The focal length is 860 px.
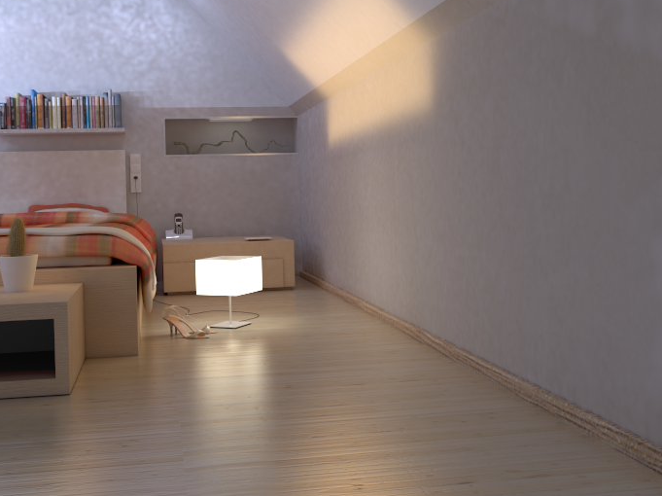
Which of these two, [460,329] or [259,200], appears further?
[259,200]

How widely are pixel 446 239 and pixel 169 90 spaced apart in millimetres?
3674

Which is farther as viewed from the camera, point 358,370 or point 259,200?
point 259,200

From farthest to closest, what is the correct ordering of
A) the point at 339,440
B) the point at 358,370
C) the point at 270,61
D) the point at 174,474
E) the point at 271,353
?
the point at 270,61 > the point at 271,353 > the point at 358,370 > the point at 339,440 > the point at 174,474

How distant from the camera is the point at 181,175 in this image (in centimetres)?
646

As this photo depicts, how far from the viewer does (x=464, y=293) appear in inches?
125

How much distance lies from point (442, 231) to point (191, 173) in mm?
3472

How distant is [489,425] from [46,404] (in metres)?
1.36

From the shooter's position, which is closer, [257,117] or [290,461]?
[290,461]

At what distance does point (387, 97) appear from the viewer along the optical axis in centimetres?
408

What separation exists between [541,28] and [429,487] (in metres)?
1.33

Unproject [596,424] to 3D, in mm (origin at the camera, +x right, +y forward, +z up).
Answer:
(669, 2222, -444)

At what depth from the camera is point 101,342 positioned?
3461 millimetres

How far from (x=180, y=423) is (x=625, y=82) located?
1.49 metres

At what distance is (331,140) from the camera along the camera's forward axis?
5.38m

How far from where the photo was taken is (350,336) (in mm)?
3829

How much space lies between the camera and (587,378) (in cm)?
230

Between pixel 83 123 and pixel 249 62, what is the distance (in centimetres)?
131

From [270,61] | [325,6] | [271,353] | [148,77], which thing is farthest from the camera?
[148,77]

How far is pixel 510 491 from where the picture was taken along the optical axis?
1.85 m

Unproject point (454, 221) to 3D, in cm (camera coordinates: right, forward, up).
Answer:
(46, 324, 10)

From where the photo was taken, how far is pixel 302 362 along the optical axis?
3.29 metres

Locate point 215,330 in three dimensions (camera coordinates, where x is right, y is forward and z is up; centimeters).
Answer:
(-55, 411, -39)
